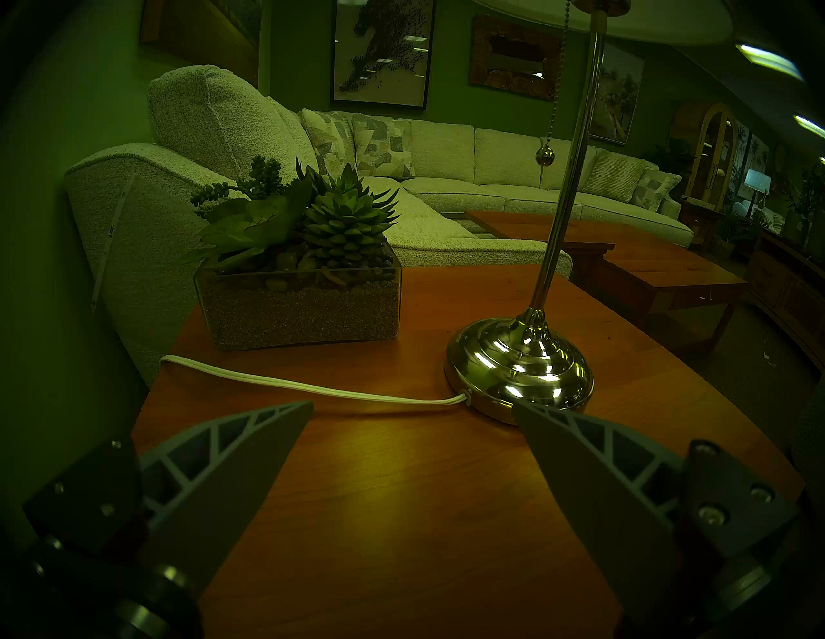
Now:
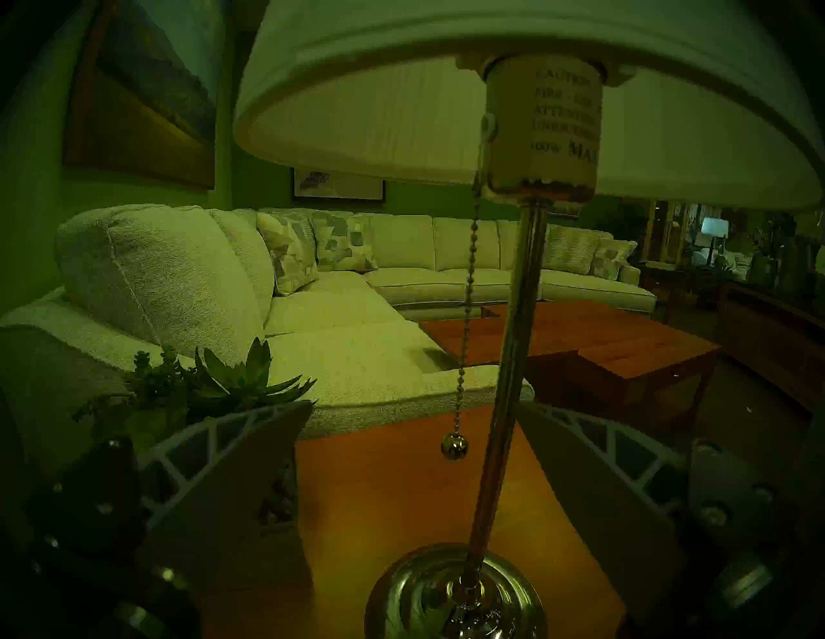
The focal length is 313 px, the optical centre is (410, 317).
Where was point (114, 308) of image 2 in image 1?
[206, 150]
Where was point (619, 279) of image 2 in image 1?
[659, 211]
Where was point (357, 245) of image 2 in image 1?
[397, 151]
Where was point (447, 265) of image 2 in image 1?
[486, 180]
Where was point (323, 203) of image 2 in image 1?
[362, 108]
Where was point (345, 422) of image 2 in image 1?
[409, 260]
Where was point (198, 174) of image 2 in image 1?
[245, 71]
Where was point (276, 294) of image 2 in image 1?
hidden
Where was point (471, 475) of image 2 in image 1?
[520, 299]
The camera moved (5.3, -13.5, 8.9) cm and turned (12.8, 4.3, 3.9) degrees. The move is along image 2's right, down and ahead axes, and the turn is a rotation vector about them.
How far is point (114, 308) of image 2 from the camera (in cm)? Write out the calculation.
Same point in image 1: (206, 150)
Lens distortion: too large to triangulate
Depth ≈ 40.3 cm
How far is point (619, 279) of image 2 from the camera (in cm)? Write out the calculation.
Same point in image 1: (659, 211)
Lens distortion: too large to triangulate
Depth ≈ 251.6 cm
